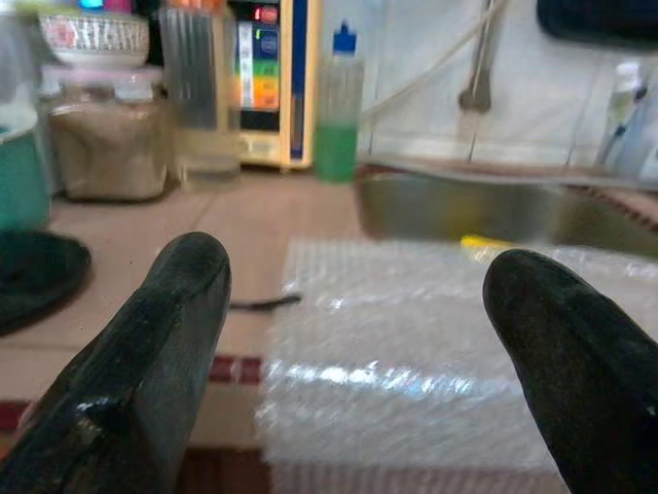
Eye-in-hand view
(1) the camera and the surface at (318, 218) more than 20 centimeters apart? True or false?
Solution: True.
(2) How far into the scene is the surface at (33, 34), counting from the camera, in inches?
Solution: 15.7 inches from the camera.
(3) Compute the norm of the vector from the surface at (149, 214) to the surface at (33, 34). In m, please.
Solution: I'd say 0.200 meters.
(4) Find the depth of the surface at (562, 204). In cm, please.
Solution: It's roughly 69.3 centimeters from the lens.
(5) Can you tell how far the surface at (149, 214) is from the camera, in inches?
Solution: It's 18.1 inches away.
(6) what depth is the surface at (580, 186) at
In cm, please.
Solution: It's 68.4 centimeters away.
